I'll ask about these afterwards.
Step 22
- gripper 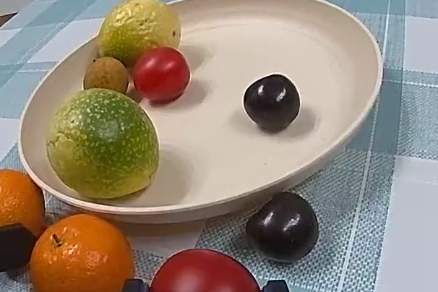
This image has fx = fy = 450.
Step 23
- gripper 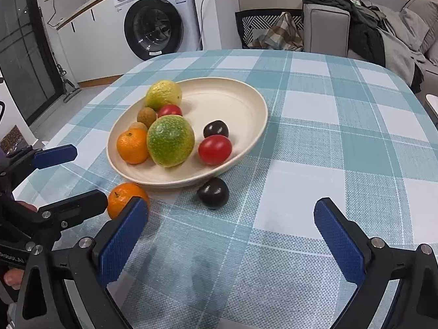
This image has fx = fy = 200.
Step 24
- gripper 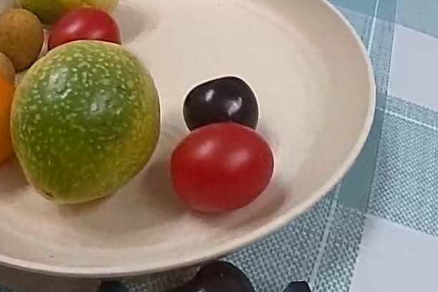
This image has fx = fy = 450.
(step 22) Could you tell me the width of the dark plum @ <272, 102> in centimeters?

Roughly 2.6 centimeters.

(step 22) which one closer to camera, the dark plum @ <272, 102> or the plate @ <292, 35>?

The dark plum is closer.

